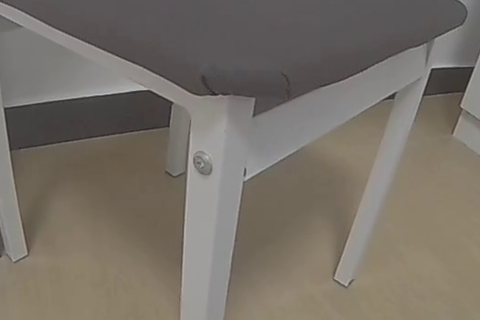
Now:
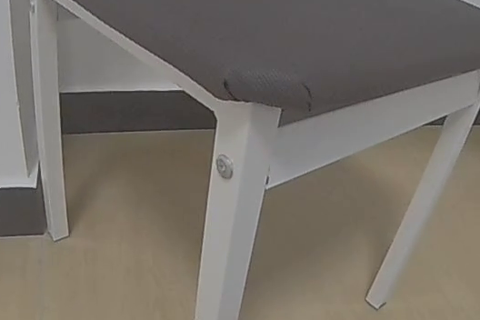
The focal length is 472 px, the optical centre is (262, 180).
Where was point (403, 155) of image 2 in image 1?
[355, 134]
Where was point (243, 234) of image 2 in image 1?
[224, 228]
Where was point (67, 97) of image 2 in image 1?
[12, 112]
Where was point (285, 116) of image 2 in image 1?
[259, 106]
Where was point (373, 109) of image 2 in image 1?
[335, 91]
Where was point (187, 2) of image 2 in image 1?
[143, 0]
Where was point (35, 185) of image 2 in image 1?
out of view
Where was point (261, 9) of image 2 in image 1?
[217, 1]
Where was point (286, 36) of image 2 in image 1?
[250, 26]
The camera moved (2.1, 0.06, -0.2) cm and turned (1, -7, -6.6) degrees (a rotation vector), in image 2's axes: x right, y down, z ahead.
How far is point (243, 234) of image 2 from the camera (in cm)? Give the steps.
Same point in image 1: (224, 228)
Lens distortion: small
Corrected for the turn = (224, 228) rotated by (-1, 7, 6.6) degrees = (276, 235)
Disparity in x = 276 - 243 = 33 px
Pixels from centre = 276 - 262 = 14 px
Depth = (focal length * move right - pixels from centre * move ahead) / disparity = (472 * 2.1 - 14 * (-0.2)) / 33 = (991.2 - (-2.8)) / 33 = 994 / 33 = 30.1 cm
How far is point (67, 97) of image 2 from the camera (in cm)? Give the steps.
Same point in image 1: (12, 112)
Lens distortion: too large to triangulate
Depth: about 85.0 cm
